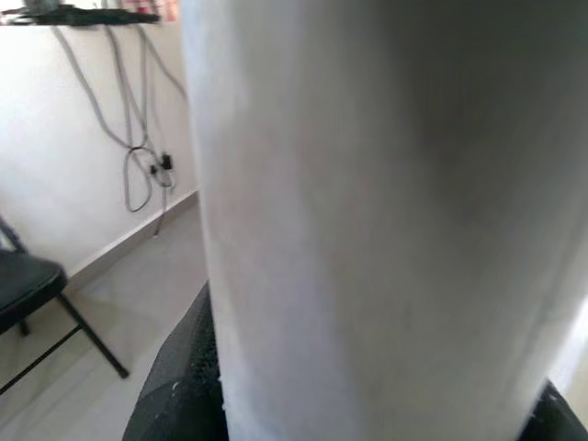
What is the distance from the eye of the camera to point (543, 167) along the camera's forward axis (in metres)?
0.061

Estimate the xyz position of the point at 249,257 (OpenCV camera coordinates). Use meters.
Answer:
(-0.007, 0.007, 0.063)

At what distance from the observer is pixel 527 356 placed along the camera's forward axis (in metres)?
0.060

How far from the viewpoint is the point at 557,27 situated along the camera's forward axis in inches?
2.22

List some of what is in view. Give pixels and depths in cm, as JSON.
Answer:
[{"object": "black folding chair", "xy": [37, 294], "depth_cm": 73.3}, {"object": "white leg again", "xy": [367, 221], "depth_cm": 5.9}]

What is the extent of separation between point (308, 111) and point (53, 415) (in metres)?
1.113

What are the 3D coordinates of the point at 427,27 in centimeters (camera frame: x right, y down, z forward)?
(2.1, -2.9, 5.7)

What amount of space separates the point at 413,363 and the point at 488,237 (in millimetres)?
23

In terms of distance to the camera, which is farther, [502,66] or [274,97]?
[274,97]

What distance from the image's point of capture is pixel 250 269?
0.062 m

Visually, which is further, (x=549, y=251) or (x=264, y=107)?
(x=264, y=107)

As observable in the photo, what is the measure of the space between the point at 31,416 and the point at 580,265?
1.166m

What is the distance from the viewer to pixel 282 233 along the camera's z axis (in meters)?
0.061

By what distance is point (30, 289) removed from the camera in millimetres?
731

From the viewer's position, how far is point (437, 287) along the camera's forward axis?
0.189ft

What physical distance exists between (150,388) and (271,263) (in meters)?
0.029

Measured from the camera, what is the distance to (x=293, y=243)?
0.060m
